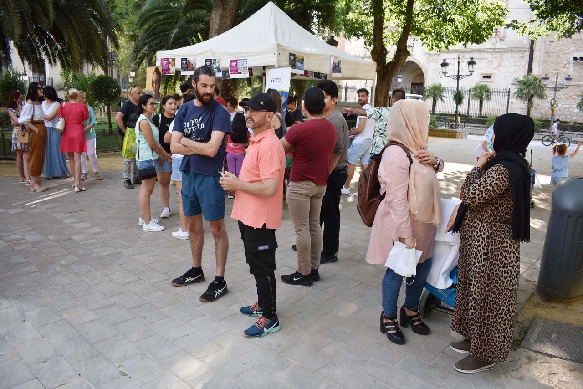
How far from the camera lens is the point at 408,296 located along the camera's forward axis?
368 cm

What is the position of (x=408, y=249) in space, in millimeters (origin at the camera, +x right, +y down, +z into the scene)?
(846, 399, 3219)

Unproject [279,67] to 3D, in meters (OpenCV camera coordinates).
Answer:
(-0.19, -2.03, 7.16)

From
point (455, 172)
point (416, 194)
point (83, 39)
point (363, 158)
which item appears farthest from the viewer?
point (83, 39)

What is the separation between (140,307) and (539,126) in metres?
30.3

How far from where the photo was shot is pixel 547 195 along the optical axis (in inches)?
374

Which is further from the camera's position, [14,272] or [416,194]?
[14,272]

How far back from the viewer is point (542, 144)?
2364 centimetres

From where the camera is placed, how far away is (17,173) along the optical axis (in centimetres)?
1005

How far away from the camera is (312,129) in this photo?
4.14m

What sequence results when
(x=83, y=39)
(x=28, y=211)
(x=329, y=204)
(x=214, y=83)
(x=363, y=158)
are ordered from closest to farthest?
(x=214, y=83) → (x=329, y=204) → (x=28, y=211) → (x=363, y=158) → (x=83, y=39)

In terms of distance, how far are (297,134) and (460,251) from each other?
5.80 feet

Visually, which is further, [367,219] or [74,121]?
[74,121]

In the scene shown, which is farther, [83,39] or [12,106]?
[83,39]

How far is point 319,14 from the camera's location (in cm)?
1762

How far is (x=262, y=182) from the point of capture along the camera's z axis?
320 cm

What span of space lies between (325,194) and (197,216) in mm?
1515

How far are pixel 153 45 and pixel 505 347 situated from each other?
18.5 m

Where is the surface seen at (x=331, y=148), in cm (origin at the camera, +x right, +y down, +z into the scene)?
(39, -45, 433)

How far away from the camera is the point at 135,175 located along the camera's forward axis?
900 cm

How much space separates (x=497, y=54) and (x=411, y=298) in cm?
4332

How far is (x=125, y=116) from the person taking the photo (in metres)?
7.73

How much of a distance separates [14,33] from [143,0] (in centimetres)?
1162
